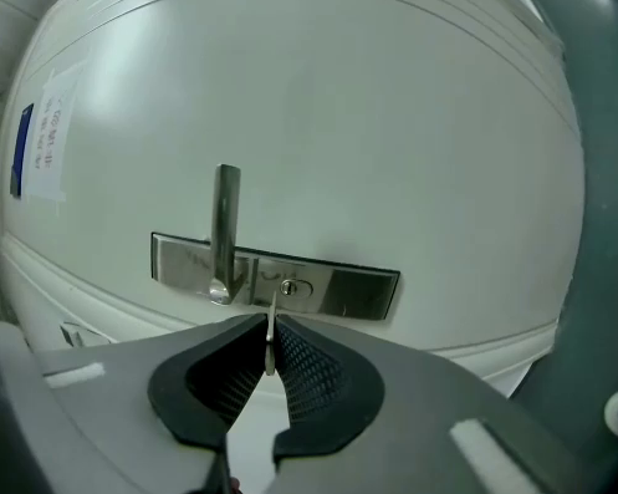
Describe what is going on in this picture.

A gripper with black textured fingers holds a key up near the lock of a pale door with a metal lever handle.

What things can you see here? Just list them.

door, handle, lock plate, key, gripper jaws, paper sign

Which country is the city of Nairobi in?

Nairobi is in Kenya.

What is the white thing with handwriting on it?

It is a sheet of paper stuck up with tape.

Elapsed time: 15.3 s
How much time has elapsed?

15.3 seconds have elapsed.

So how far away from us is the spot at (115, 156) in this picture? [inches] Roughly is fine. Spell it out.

Six inches

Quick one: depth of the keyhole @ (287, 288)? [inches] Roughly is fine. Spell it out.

Nine inches

